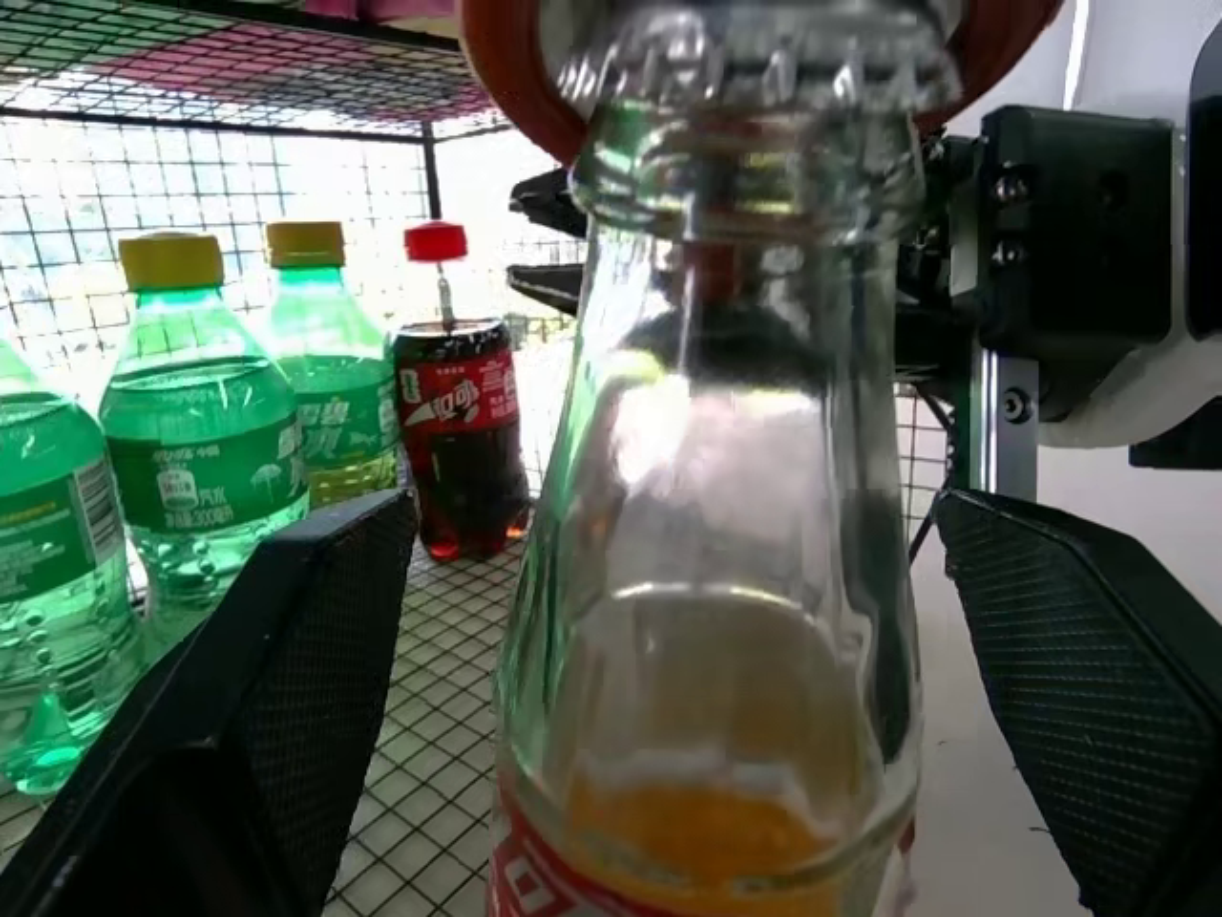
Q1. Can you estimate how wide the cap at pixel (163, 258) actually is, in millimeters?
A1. 16 millimeters

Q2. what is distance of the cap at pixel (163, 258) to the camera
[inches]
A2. 9.2 inches

